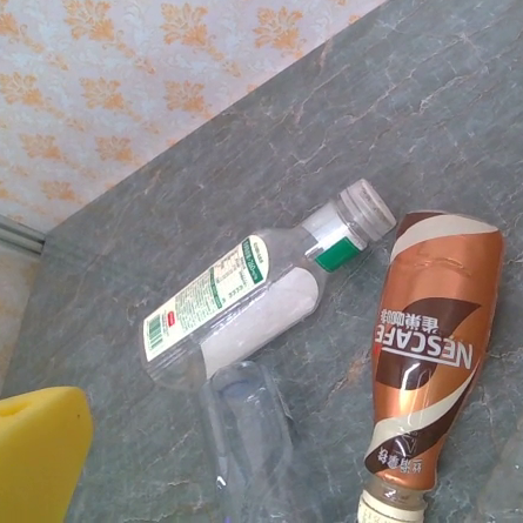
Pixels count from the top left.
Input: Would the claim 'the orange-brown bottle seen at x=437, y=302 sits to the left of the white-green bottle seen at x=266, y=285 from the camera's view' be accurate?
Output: no
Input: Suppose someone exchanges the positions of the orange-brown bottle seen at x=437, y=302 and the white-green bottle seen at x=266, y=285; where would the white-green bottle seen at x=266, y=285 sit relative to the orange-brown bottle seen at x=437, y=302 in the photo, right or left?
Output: right
